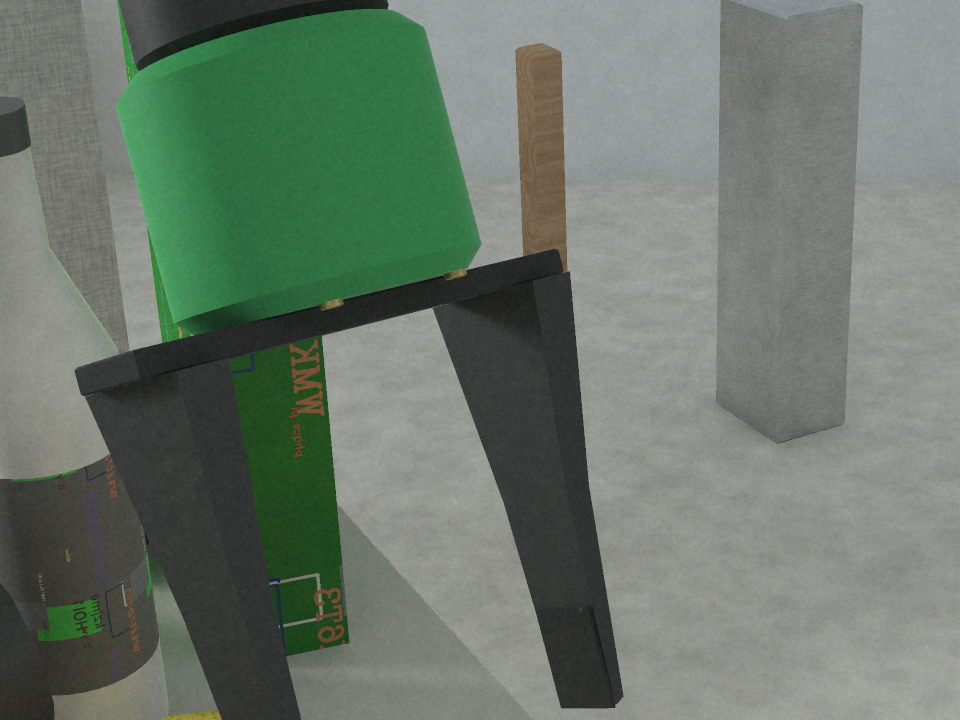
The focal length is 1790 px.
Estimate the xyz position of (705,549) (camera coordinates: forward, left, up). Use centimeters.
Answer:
(239.5, -30.1, -25.3)

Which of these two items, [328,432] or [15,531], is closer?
[15,531]

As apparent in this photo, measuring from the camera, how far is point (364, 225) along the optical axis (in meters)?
0.355

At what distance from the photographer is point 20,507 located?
76.1 cm

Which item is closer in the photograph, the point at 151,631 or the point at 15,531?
the point at 15,531

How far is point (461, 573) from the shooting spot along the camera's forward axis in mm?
2368

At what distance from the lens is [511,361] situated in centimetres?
41.2

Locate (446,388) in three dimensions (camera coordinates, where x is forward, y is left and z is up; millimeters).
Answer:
(2883, 54, -46)

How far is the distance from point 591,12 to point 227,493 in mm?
3372

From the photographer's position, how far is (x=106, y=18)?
3.803 m

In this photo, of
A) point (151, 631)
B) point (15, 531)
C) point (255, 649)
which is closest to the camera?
point (255, 649)

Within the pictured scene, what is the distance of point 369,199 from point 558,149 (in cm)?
183.5

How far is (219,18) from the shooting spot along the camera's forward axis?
14.12 inches

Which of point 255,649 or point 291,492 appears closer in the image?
point 255,649

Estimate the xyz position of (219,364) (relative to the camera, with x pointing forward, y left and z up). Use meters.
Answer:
(0.345, 0.050, -0.001)

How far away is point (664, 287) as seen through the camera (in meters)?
3.224

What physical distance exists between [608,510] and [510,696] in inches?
65.25

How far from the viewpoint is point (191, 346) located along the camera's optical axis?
1.144ft

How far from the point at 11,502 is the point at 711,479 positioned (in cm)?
188.8

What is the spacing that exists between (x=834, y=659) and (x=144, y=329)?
1490 millimetres

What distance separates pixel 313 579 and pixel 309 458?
6.7cm

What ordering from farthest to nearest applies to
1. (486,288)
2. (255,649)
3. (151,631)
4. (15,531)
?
(151,631) → (15,531) → (486,288) → (255,649)

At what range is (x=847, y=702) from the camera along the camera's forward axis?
2072 millimetres
